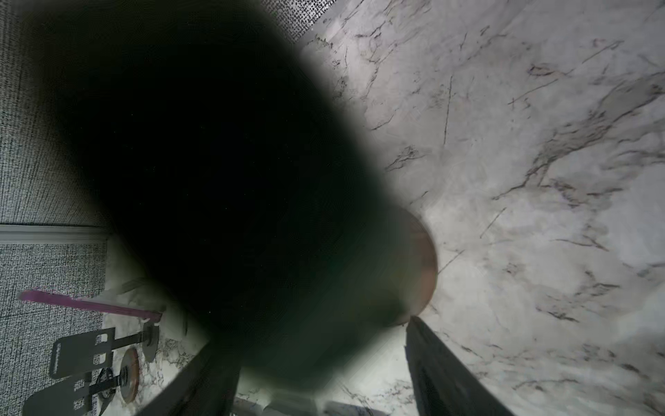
<question>what is distance of the spot at pixel (528, 357) to the camera</question>
<answer>roughly 13 cm</answer>
<question>Which is more close to camera, the spot at pixel (565, 317) or the spot at pixel (475, 373)?</question>
<answer>the spot at pixel (565, 317)</answer>
<question>Determine whether the spot at pixel (192, 364) or the spot at pixel (511, 330) is closer to the camera.</question>
<answer>the spot at pixel (192, 364)</answer>
<question>Determine whether the spot at pixel (365, 357) or the spot at pixel (491, 120) is closer to the camera.</question>
<answer>the spot at pixel (491, 120)</answer>
<question>Between the spot at pixel (565, 317) and the spot at pixel (475, 373), how far is it?</question>
<answer>roughly 6 cm</answer>
